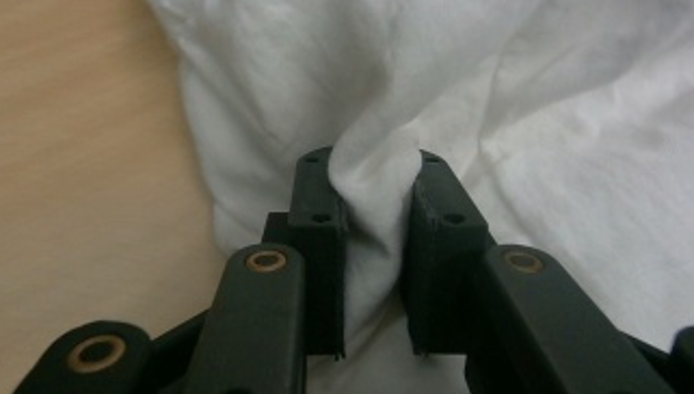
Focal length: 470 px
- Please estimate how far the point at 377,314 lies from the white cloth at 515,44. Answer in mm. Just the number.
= 85
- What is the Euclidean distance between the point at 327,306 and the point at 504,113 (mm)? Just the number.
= 77
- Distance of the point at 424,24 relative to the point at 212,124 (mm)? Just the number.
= 52
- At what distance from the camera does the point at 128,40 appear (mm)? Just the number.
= 127
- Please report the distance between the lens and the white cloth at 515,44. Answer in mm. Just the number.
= 130
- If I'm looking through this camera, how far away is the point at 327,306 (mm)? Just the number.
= 81
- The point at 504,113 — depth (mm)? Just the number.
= 128
